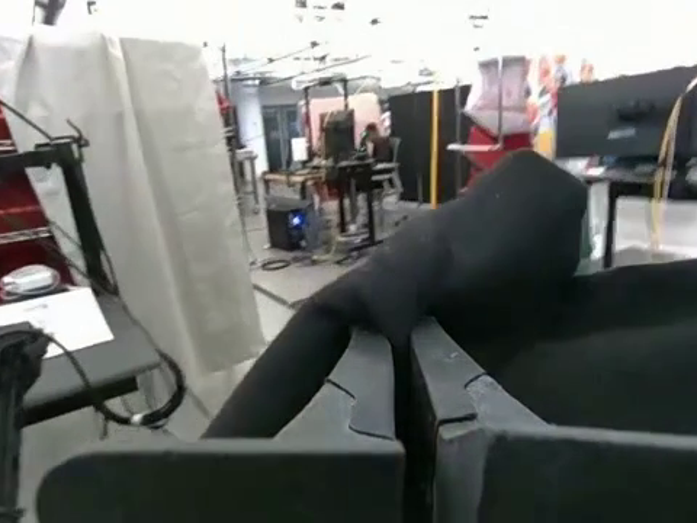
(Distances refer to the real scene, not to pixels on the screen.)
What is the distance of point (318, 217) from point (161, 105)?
10.590ft

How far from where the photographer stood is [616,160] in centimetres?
258.8

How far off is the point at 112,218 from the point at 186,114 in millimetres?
560

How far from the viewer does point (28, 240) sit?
5.635 ft

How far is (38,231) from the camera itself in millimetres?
1732

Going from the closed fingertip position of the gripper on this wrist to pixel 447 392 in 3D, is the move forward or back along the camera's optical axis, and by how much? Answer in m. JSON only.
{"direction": "back", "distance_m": 0.040}

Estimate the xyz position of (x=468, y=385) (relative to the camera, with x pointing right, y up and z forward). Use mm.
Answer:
(19, -19, 72)

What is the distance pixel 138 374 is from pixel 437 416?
829 millimetres

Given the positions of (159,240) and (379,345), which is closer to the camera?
(379,345)

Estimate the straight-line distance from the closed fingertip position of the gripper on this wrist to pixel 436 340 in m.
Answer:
0.021

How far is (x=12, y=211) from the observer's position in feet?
5.507

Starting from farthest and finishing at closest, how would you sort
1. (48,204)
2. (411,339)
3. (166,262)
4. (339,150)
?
(339,150) > (166,262) > (48,204) > (411,339)

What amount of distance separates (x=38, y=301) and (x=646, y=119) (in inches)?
107.74

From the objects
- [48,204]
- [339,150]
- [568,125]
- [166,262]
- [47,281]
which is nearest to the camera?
[47,281]

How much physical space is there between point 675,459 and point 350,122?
509.8cm

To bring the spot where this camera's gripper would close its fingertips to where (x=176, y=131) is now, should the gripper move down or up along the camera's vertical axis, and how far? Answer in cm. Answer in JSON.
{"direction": "up", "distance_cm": 58.7}

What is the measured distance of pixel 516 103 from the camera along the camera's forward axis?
3.740 meters

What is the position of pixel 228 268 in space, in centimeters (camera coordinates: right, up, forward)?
(-59.0, -3.2, 227.5)

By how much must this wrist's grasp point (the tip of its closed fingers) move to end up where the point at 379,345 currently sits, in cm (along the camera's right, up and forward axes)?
(-0.1, 0.4, -2.1)

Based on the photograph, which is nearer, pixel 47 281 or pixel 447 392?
pixel 447 392

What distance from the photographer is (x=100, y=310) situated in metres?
1.034

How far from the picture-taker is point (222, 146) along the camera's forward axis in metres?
2.164

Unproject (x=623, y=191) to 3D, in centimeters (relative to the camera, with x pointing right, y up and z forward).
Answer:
(154.8, 39.7, 265.7)

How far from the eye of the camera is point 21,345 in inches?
19.97

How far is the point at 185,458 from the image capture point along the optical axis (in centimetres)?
3.3

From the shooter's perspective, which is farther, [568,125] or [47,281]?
[568,125]

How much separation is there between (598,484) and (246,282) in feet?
7.816
